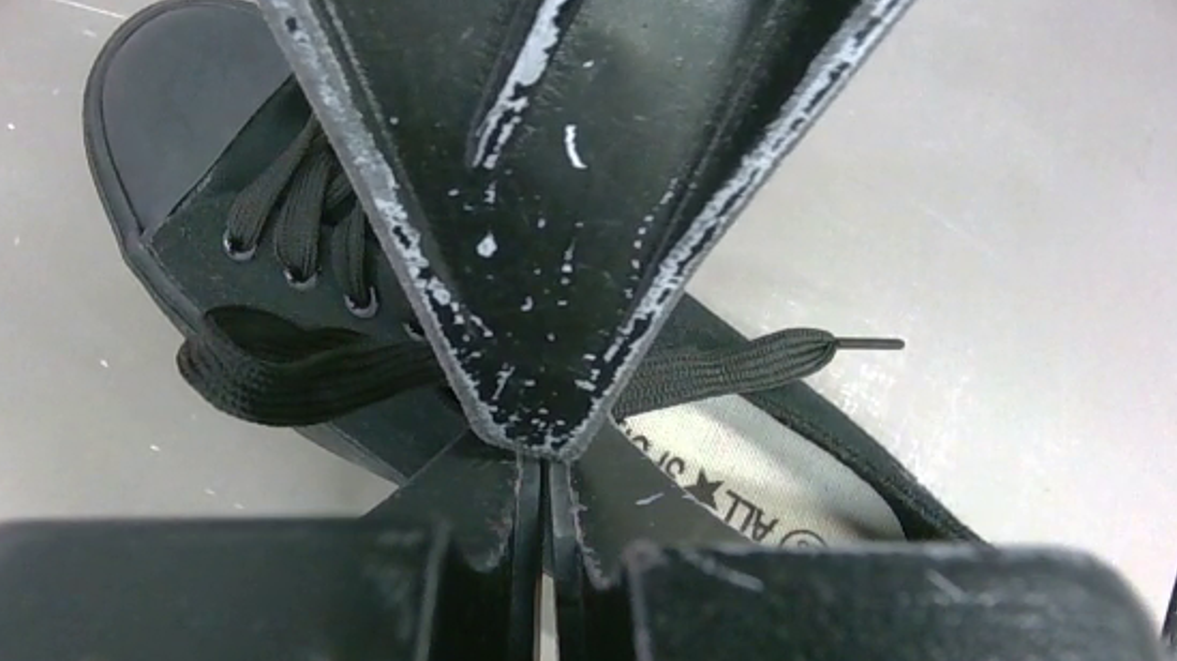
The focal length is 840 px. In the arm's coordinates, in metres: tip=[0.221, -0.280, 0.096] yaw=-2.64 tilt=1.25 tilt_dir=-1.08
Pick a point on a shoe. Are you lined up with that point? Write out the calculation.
Shoe: at (228, 198)
Spot straight below the gripper: (547, 377)
Gap right in the image: about -0.075 m
Gap up in the image: about 0.051 m
Image right, in the arm's axes = (cos(yaw), sin(yaw)) = (cos(-2.64), sin(-2.64)) = (-0.877, -0.481)
Image up, in the arm's axes = (-sin(yaw), cos(yaw)) = (0.481, -0.877)
Move = gap right * image right + gap up * image up = -0.075 * (-0.877, -0.481) + 0.051 * (0.481, -0.877) = (0.090, -0.009) m
New position = tip + move = (0.221, -0.280) + (0.090, -0.009) = (0.311, -0.289) m
Distance to move = sqrt(0.090^2 + (-0.009)^2) = 0.090 m
Lined up (within 0.02 m)? 0.090 >= 0.02, so no
